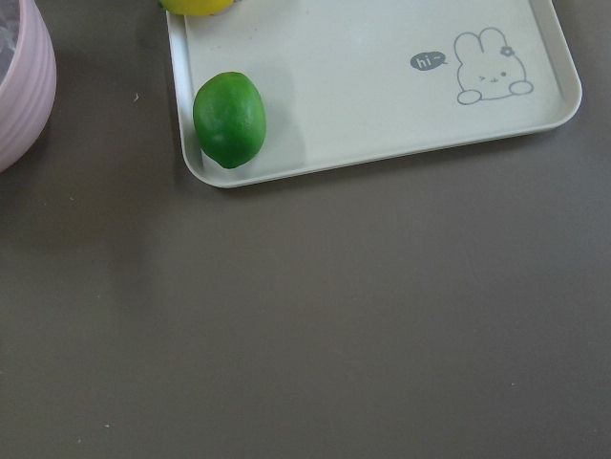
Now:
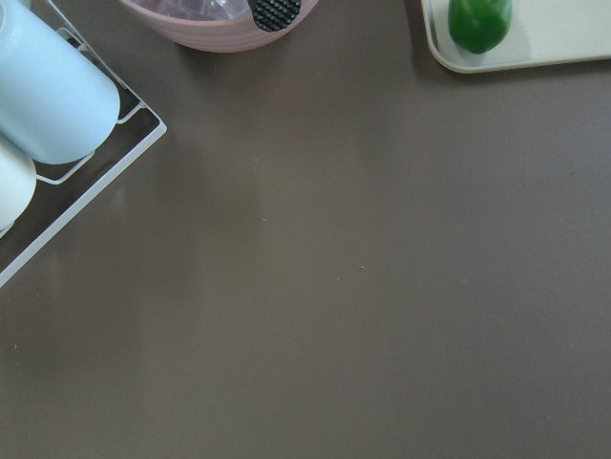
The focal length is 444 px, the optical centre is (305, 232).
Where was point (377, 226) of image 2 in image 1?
[126, 374]
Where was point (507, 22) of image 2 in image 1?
[254, 135]
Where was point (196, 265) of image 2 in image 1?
out of view
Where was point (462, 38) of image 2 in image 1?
[212, 154]
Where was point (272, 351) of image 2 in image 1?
out of view
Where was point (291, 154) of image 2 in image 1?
[35, 293]
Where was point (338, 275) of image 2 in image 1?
[78, 438]
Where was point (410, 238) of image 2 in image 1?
[162, 388]
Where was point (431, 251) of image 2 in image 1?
[186, 403]
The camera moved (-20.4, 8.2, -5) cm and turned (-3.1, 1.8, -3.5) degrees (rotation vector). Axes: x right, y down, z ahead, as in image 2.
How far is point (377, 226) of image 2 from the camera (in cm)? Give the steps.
In image 1: (126, 374)
Lens distortion: small
Without the rotation = (126, 374) rotated by (3.1, -1.8, 3.5) degrees = (105, 338)
Parallax in x = 105 - 377 = -272 px
Pixels from centre = 105 - 305 = -200 px
Depth = (focal length * move right - pixels from centre * move ahead) / parallax = (444 * (-20.4) - (-200) * (-5)) / (-272) = (-9057.6 - 1000) / (-272) = -10057.6 / (-272) = 37.0 cm
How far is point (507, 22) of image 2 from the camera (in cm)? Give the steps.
In image 1: (254, 135)
Lens distortion: small
Without the rotation = (254, 135) rotated by (3.1, -1.8, 3.5) degrees = (246, 106)
Parallax in x = 246 - 507 = -261 px
Pixels from centre = 246 - 305 = -59 px
Depth = (focal length * move right - pixels from centre * move ahead) / parallax = (444 * (-20.4) - (-59) * (-5)) / (-261) = (-9057.6 - 295) / (-261) = -9352.6 / (-261) = 35.8 cm
